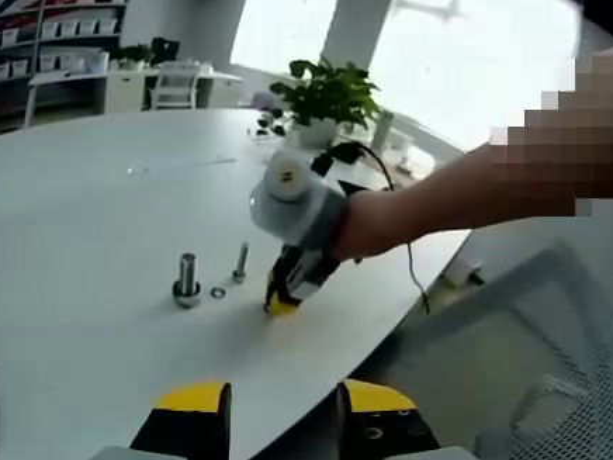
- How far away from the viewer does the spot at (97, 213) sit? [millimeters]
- 426 mm
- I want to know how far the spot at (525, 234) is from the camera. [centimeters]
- 196.5 cm
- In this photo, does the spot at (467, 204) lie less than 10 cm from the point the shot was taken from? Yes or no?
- no
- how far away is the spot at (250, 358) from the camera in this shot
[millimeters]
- 309 mm
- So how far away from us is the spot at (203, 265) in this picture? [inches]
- 16.2 in
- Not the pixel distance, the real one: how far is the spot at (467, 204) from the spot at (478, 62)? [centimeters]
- 268.5 cm
